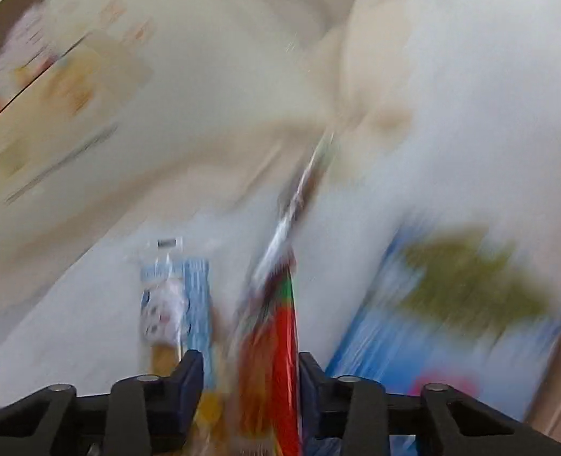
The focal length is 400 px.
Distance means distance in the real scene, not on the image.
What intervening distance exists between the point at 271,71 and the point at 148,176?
0.098 meters

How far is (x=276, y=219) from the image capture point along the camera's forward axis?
0.214m

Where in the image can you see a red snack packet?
[277, 360]

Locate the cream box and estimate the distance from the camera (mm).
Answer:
[88, 80], 210 mm

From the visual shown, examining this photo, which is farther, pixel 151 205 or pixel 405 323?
pixel 151 205

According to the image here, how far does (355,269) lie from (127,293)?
0.133 m

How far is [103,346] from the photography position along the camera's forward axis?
21.3cm

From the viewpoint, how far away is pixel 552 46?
0.206 m

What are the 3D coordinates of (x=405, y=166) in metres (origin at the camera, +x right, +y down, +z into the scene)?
(0.066, -0.033, 0.203)

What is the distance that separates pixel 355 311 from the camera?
17.8cm

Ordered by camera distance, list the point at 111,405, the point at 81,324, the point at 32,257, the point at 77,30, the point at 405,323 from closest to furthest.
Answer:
the point at 111,405 < the point at 405,323 < the point at 77,30 < the point at 81,324 < the point at 32,257

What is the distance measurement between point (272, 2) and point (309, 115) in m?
0.196

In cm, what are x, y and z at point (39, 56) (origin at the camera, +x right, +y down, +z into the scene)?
(-14.7, -11.2, 20.1)

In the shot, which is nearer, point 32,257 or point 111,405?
point 111,405

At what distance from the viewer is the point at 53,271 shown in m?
0.256

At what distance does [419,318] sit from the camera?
166mm

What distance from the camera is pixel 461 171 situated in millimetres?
191

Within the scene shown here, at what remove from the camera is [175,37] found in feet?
0.655

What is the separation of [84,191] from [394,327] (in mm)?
207
